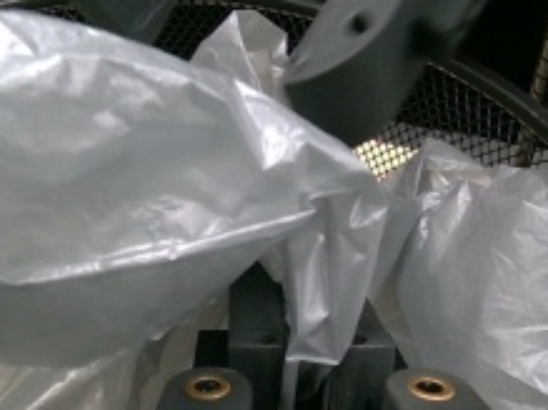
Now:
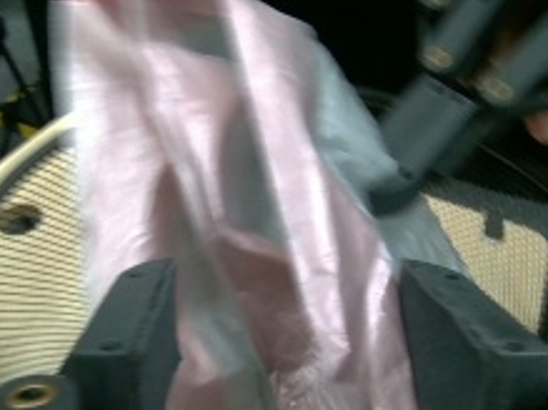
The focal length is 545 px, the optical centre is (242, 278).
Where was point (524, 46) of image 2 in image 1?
out of view
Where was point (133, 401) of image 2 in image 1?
on the gripper
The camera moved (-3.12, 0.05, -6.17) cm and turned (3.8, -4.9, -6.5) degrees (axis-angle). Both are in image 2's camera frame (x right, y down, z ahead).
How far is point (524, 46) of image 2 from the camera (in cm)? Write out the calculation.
Same point in image 1: out of view, so can't triangulate
Depth by eye ≈ 15.7 cm
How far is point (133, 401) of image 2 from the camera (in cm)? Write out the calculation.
Same point in image 1: it moves with the camera, so can't triangulate
Depth by eye ≈ 7.6 cm
